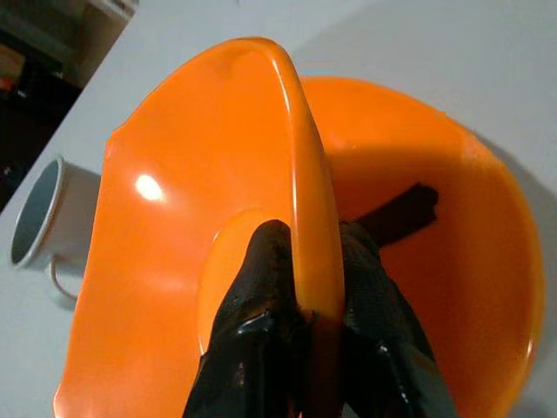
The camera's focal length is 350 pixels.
How far back from the lens is the surface at (225, 225)? Use a full sentence.
Answer: The z-distance from the camera to the surface at (225, 225) is 18.4 cm.
Range to the surface at (364, 257)? Use a full sentence.
Answer: From the viewpoint of this photo, the surface at (364, 257) is 6.9 cm away.
How far is the surface at (172, 308) from where the picture was taken? Use a full sentence.
Answer: The picture puts the surface at (172, 308) at a depth of 19.1 cm.
What's the z-distance of the surface at (512, 60) from the camera? Use a full sentence.
Answer: From the lens, the surface at (512, 60) is about 14.1 cm away.
Along the viewing direction, how far away is the surface at (211, 136)? Use a full sentence.
Answer: From the viewpoint of this photo, the surface at (211, 136) is 15.9 cm away.
How far from the surface at (171, 239) is the surface at (172, 308)? Use a full sentence.
Answer: The 3D distance between the surface at (172, 308) and the surface at (171, 239) comes to 3.7 cm.
Depth reading at the surface at (217, 253)? Use a full sentence.
Answer: The distance between the camera and the surface at (217, 253) comes out to 18.5 cm.
